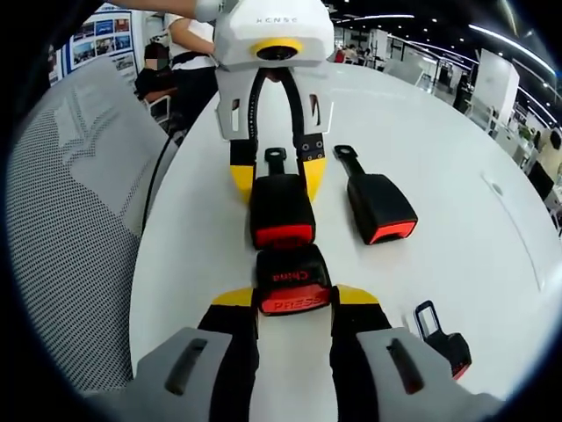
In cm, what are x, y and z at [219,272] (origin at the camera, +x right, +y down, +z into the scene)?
(-5.7, 5.3, 14.1)

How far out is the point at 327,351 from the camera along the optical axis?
98 mm

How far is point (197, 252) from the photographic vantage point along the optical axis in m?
0.15

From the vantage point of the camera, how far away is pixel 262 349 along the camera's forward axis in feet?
0.33

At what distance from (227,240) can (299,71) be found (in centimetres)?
15.5

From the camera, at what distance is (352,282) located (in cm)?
13.2

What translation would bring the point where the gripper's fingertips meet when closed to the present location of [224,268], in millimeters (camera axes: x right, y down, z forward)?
(-57, -12, 18)

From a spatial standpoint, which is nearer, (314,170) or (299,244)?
(299,244)

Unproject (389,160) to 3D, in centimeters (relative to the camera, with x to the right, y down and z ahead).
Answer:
(14.9, -7.0, 23.6)

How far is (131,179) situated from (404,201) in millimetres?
320

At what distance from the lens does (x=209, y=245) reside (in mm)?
157

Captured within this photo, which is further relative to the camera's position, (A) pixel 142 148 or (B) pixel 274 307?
(A) pixel 142 148

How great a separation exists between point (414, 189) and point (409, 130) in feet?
0.68

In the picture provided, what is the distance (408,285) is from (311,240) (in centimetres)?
9.6

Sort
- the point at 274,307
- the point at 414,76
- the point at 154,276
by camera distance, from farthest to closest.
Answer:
the point at 414,76 > the point at 154,276 > the point at 274,307

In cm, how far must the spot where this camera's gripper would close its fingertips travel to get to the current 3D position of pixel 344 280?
4.2

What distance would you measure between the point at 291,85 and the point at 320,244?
136 mm

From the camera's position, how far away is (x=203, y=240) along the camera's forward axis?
161 mm

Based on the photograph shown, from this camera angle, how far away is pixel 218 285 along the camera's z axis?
0.437ft

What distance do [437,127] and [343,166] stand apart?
416mm

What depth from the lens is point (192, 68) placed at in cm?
70.0

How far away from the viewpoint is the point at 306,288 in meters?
0.11

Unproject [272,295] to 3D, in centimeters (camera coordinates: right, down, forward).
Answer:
(-0.9, 5.4, 10.6)

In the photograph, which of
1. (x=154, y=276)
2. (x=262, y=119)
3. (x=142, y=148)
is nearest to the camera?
(x=154, y=276)

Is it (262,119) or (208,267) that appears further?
(262,119)

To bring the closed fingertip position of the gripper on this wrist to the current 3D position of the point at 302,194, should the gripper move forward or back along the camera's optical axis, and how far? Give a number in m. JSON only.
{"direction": "forward", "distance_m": 0.032}

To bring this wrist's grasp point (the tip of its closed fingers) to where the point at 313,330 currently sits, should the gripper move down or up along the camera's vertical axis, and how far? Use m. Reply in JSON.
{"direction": "down", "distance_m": 0.024}
